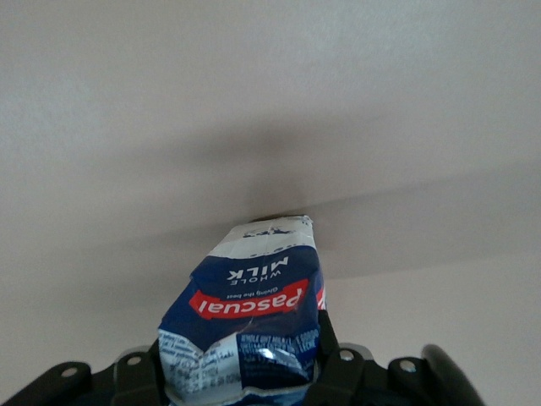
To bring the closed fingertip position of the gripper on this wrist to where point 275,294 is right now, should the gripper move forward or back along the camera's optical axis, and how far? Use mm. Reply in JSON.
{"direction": "back", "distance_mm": 32}

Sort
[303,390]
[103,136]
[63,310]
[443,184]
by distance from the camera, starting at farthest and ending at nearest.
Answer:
1. [63,310]
2. [103,136]
3. [443,184]
4. [303,390]

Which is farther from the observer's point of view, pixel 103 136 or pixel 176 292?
pixel 176 292

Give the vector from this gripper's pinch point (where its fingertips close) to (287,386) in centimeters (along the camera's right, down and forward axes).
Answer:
(1.6, -0.2, -6.1)

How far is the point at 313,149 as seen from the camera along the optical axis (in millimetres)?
289

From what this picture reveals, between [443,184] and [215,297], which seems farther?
[443,184]

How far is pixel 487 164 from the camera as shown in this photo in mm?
276

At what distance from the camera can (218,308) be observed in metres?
0.126

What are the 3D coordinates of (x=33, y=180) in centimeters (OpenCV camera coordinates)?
(-24.6, -2.4, 33.3)

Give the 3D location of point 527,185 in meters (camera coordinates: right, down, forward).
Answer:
(0.219, -0.016, 0.278)

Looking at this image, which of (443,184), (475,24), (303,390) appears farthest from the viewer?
(443,184)

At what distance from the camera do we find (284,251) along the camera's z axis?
0.183 metres

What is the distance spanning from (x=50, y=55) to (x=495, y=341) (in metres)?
0.511

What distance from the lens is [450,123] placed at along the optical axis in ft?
0.880

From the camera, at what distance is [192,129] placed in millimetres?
296

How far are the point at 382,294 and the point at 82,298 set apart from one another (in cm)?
33.9

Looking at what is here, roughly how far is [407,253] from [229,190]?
0.181m

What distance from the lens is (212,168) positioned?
0.306m

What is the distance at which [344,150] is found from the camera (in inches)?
11.26

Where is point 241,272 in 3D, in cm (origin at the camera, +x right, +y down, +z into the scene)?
(-1.5, 3.4, 16.1)

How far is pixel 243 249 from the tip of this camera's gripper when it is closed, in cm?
4.5

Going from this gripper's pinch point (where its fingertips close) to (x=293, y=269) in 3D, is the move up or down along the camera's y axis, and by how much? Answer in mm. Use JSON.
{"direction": "up", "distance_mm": 29}

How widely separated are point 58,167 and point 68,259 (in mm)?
107

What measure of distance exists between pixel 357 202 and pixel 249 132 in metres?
0.117

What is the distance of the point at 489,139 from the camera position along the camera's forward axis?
0.269 m

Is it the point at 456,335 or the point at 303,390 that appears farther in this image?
the point at 456,335

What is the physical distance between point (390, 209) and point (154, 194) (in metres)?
0.227
